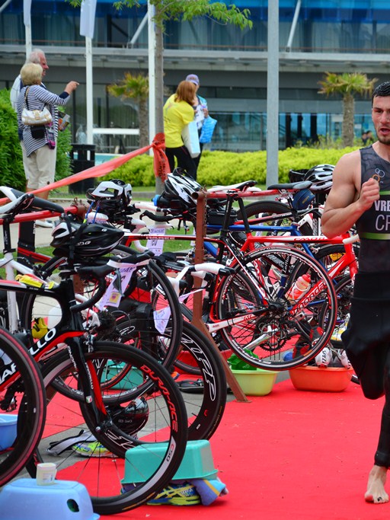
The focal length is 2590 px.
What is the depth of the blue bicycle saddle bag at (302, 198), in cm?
1560.0
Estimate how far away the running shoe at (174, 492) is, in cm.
1033.0
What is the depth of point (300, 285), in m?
14.613
